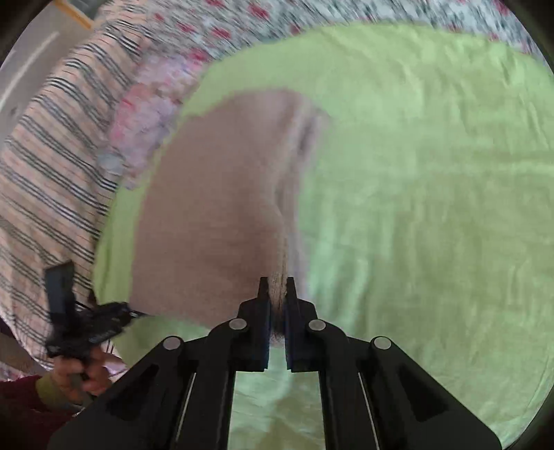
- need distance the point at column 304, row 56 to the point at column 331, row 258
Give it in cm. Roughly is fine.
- 31 centimetres
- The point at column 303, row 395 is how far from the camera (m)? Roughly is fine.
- 0.13 metres
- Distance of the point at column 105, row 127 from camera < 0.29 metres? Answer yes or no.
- No
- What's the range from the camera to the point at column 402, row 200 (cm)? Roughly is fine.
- 16 centimetres
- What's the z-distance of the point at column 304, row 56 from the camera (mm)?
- 260 millimetres
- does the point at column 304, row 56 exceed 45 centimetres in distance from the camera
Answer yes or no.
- No
